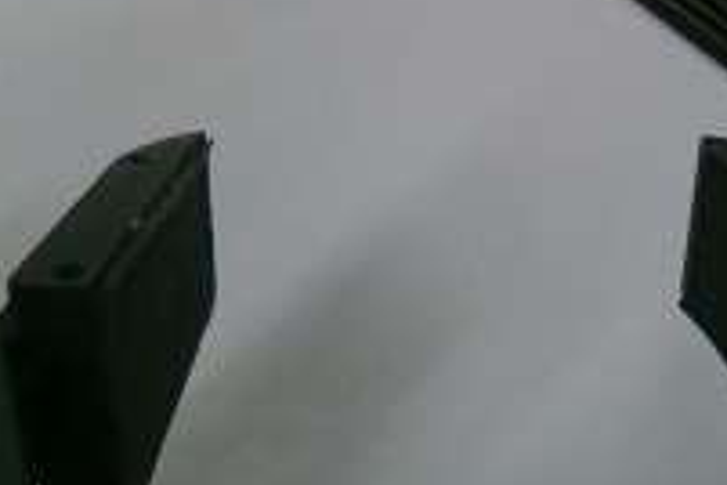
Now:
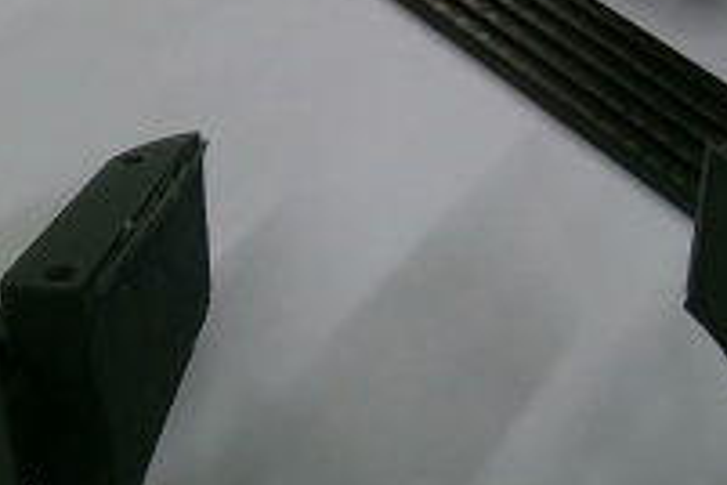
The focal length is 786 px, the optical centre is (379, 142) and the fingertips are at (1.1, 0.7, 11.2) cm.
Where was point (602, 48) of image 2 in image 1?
out of view
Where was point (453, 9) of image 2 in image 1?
[713, 30]
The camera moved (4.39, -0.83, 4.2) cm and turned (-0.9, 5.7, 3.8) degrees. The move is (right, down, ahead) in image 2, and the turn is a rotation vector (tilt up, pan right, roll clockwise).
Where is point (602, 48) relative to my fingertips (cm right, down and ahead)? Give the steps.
Same point in image 1: out of view, so can't triangulate
Depth by eye ≈ 14.8 cm
Right of the camera = (x - centre x) · depth / focal length = (602 - 379) · 14.8 / 786 = 4.2 cm
Down from the camera = (y - centre y) · depth / focal length = (48 - 142) · 14.8 / 786 = -1.8 cm
Offset = (right, down, depth) - fingertips = (4.2, -1.8, 14.8) - (1.1, 0.7, 11.2) = (3.1, -2.5, 3.6) cm
Between the fingers? no
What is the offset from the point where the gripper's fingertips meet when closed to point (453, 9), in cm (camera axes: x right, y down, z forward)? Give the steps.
Same point in image 1: (713, 30)
Lens distortion: small
Corrected for the turn = (713, 30) rotated by (0.9, -5.7, -3.8) degrees = (617, 3)
Disparity in x = 617 - 453 = 164 px
Pixels from centre = 617 - 379 = 238 px
Depth = (focal length · move right - pixels from centre · move ahead) / disparity = (786 · 4.39 - 238 · 4.2) / 164 = (3450.54 - 999.6) / 164 = 2450.94 / 164 = 14.9 cm
Right of the camera = (x - centre x) · depth / focal length = (453 - 379) · 14.9 / 786 = 1.4 cm
Down from the camera = (y - centre y) · depth / focal length = (9 - 142) · 14.9 / 786 = -2.5 cm
Offset = (right, down, depth) - fingertips = (1.4, -2.5, 14.9) - (1.1, 0.7, 11.2) = (0.3, -3.2, 3.7) cm
Between the fingers? no
